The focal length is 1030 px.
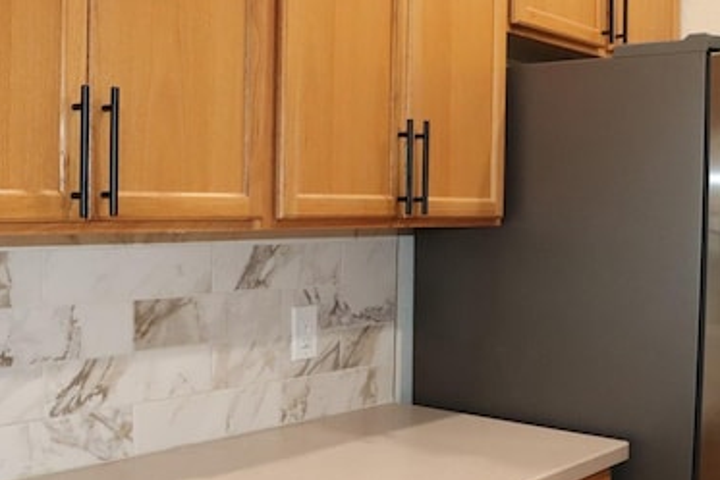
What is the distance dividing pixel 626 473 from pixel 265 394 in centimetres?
77

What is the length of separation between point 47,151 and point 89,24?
0.20 m

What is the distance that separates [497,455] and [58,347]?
2.84 ft

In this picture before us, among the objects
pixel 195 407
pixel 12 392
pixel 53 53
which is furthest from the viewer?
pixel 195 407

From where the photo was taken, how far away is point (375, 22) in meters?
1.97

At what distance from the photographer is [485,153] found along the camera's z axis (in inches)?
88.9

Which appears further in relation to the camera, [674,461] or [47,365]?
[674,461]

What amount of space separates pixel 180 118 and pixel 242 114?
15 cm

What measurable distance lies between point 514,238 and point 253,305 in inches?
24.2

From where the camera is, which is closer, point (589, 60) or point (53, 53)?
point (53, 53)

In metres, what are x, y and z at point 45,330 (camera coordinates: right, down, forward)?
(-0.55, 0.16, 1.79)

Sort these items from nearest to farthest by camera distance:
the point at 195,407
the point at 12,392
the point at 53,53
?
1. the point at 53,53
2. the point at 12,392
3. the point at 195,407

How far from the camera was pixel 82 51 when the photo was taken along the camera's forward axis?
57.7 inches

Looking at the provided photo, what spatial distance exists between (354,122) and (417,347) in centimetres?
79

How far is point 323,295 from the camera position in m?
2.36

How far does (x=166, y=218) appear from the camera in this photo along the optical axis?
5.22 ft

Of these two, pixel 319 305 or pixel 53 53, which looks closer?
pixel 53 53

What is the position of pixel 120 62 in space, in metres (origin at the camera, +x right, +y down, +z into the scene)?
(-0.35, -0.26, 1.52)

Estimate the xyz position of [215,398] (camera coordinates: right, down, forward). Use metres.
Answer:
(-0.30, 0.32, 2.10)

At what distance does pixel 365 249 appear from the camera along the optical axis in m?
2.47

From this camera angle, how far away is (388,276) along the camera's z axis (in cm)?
253

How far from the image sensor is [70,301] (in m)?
1.83

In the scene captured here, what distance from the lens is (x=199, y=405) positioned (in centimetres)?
207
